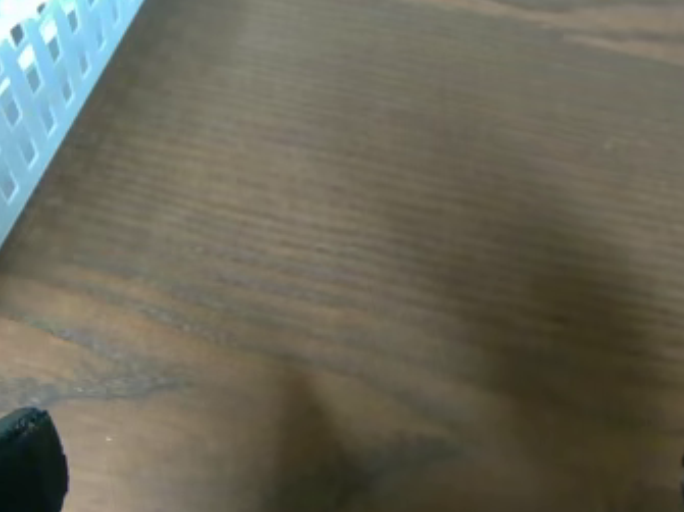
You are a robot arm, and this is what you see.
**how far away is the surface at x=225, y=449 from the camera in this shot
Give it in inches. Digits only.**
7.5

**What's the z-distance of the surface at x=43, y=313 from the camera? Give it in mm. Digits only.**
205

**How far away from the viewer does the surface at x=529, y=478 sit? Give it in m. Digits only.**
0.192

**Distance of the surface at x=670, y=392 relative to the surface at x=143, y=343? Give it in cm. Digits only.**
16.4

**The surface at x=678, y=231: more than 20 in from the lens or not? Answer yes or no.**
No.

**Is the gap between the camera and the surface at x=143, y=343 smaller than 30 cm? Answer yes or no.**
Yes.

